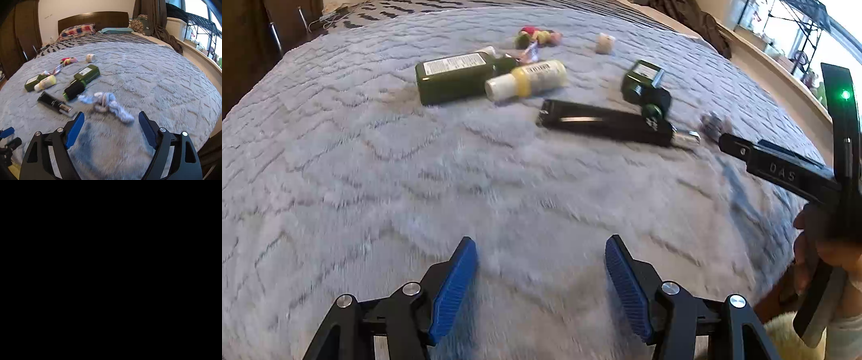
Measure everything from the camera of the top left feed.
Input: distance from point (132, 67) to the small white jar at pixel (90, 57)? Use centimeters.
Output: Roughly 14.9 centimeters in a straight line.
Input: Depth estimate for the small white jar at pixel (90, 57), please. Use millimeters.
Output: I'd estimate 282 millimeters.
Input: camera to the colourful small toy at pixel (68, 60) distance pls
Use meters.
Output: Somewhere near 0.301 meters.
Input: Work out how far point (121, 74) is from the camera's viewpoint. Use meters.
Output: Looks like 0.229 meters.
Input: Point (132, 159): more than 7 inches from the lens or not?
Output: No.
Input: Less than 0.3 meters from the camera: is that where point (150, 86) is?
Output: Yes.
